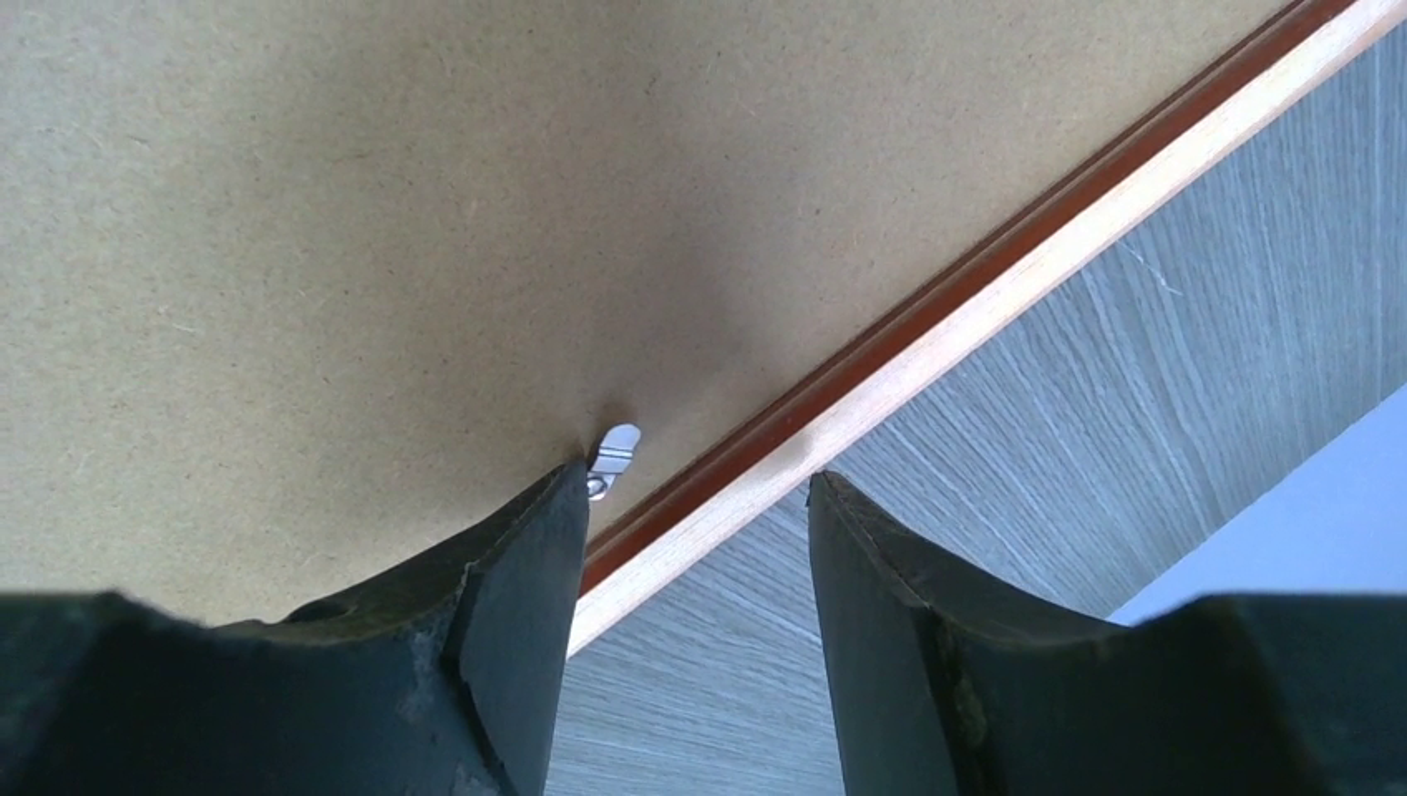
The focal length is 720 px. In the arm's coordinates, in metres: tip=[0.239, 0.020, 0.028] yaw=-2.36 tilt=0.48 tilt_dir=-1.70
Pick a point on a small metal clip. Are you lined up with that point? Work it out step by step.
Small metal clip: pixel (613, 455)
Where the gripper would land: (664, 433)
Error right in the picture ≈ -0.012 m
Error up in the picture ≈ -0.002 m
Picture right, in the arm's axes = (cos(yaw), sin(yaw)) = (cos(-2.36), sin(-2.36)) = (-0.710, -0.704)
Picture up, in the arm's axes = (-sin(yaw), cos(yaw)) = (0.704, -0.710)
Move = error right × picture right + error up × picture up = -0.012 × (-0.710, -0.704) + (-0.002) × (0.704, -0.710) = (0.007, 0.010) m
Target = tip + move = (0.239, 0.020) + (0.007, 0.010) = (0.246, 0.030) m
Length of the move = √(0.007² + 0.010²) = 0.012 m
Lined up (within 0.02 m)? 0.012 < 0.02, so yes
